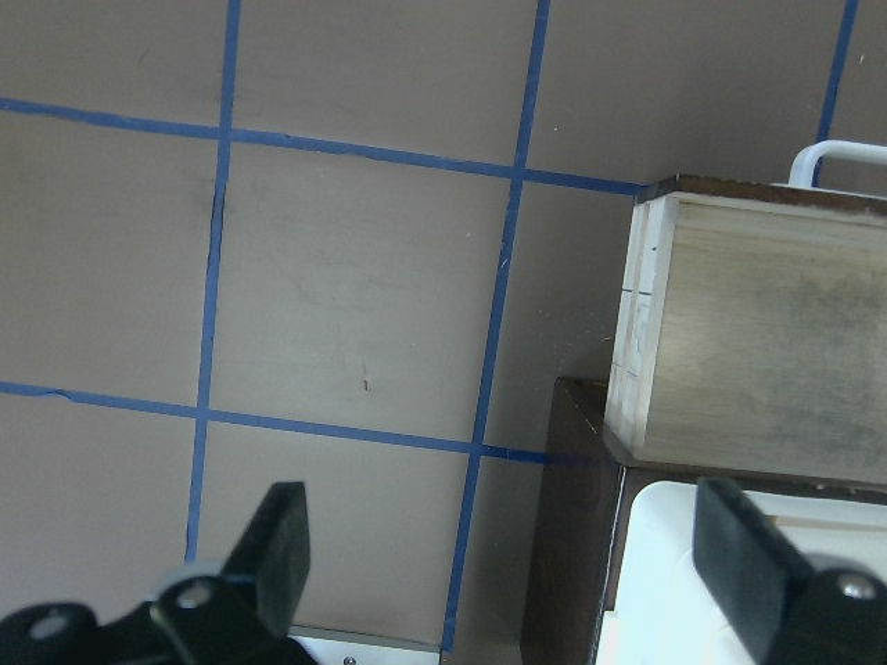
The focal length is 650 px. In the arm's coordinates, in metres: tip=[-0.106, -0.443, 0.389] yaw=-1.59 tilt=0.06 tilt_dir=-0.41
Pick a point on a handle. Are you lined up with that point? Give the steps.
Handle: pixel (866, 153)
Where the gripper would land: (468, 307)
Gap right in the picture ≈ 0.230 m
Gap up in the picture ≈ 0.105 m
Picture right, in the arm's axes = (cos(yaw), sin(yaw)) = (cos(-1.59), sin(-1.59)) = (-0.019, -1.000)
Picture up, in the arm's axes = (-sin(yaw), cos(yaw)) = (1.000, -0.019)
Move = gap right × picture right + gap up × picture up = 0.230 × (-0.019, -1.000) + 0.105 × (1.000, -0.019) = (0.101, -0.232) m
New position = tip + move = (-0.106, -0.443) + (0.101, -0.232) = (-0.005, -0.675) m
Length of the move = √(0.101² + (-0.232)²) = 0.253 m
Lined up (within 0.02 m)? 0.253 ≥ 0.02, so no
